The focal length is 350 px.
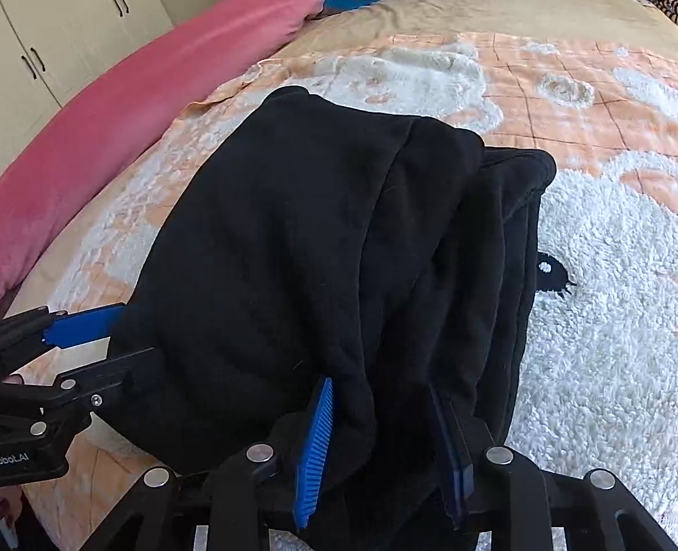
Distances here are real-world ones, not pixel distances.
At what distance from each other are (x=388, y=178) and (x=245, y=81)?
0.52m

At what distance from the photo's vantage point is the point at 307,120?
0.20 metres

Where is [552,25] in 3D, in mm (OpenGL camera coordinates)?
(347, 451, -408)

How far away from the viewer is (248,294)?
0.14 meters

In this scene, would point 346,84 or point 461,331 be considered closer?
point 461,331

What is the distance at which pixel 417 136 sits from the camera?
16.3cm

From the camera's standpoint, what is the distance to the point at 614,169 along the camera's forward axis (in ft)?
0.59

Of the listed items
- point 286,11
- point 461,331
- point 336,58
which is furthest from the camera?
point 286,11

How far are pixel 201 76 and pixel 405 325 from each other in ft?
2.26

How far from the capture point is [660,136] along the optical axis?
18.3 cm

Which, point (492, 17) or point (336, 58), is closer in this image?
point (336, 58)

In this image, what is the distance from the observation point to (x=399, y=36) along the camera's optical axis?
0.47 meters

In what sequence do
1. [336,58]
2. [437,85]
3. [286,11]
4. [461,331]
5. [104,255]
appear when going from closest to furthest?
[461,331]
[437,85]
[104,255]
[336,58]
[286,11]

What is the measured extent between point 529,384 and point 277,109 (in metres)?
0.22

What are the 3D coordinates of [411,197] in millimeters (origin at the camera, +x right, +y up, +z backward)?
(30, 34, -144)

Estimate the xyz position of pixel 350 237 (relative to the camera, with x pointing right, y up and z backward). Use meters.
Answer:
(0.005, 0.015, -0.137)

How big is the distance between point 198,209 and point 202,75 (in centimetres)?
58.4

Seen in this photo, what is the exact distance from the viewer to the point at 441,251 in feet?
0.44

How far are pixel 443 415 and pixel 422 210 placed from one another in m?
0.08

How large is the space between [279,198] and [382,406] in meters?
0.10

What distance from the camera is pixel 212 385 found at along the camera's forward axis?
12.7 cm

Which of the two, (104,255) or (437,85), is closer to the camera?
(437,85)

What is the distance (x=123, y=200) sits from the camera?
42.2 cm
